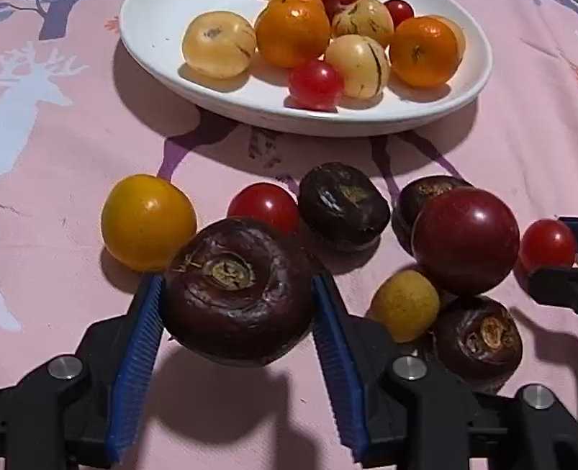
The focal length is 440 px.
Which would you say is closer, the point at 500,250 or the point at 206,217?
the point at 500,250

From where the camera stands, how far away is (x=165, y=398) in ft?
0.477

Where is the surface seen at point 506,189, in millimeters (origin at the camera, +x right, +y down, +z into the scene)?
(124, -22, 229)

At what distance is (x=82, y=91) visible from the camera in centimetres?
24.5

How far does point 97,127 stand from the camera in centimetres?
22.3

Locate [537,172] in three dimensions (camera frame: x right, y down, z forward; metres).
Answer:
(0.153, -0.033, 0.239)

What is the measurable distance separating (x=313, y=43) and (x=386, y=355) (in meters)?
0.202

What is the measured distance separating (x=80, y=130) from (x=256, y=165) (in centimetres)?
10.0

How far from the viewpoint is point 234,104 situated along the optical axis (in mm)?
197

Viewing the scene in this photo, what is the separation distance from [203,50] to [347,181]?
0.116 meters

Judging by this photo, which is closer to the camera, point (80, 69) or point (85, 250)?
point (85, 250)

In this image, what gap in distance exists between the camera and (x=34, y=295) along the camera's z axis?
0.515ft

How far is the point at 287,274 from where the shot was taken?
11.6cm

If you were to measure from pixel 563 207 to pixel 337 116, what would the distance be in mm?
146

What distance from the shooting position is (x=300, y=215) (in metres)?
0.180

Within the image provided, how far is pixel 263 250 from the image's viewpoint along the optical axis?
120mm

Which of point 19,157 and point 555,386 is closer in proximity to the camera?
point 555,386

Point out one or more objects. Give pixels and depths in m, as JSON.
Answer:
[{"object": "dark purple fruit", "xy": [239, 299], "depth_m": 0.111}, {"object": "white plate", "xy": [156, 40], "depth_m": 0.263}]
